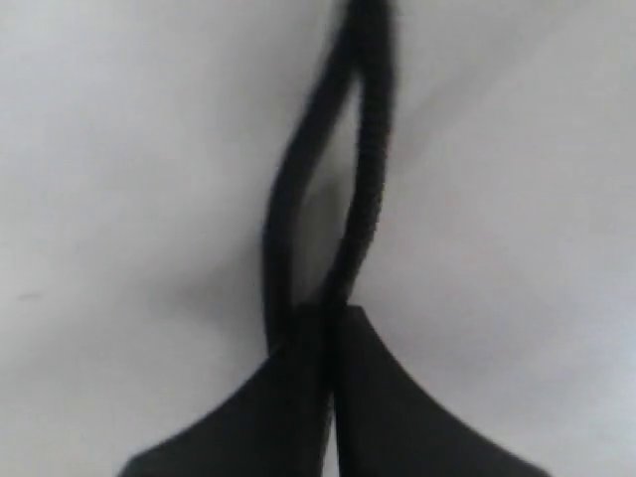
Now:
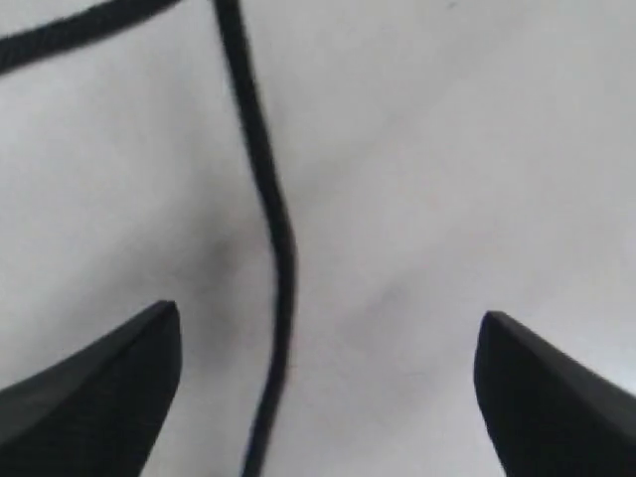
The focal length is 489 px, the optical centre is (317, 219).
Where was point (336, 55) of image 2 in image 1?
out of view
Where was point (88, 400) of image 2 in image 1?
on the gripper
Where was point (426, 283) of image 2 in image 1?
out of view
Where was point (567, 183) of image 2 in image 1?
out of view
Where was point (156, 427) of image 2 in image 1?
on the gripper
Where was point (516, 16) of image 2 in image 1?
out of view
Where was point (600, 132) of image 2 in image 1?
out of view
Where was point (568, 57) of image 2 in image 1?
out of view
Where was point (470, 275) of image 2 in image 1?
out of view
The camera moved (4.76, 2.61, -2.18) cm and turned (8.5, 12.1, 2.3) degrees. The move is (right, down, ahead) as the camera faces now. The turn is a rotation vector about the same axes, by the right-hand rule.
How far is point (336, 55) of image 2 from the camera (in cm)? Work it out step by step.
In image 1: out of view, so can't triangulate
Depth ≈ 14.2 cm
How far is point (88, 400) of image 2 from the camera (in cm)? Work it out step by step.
In image 1: it moves with the camera, so can't triangulate
Depth ≈ 7.8 cm
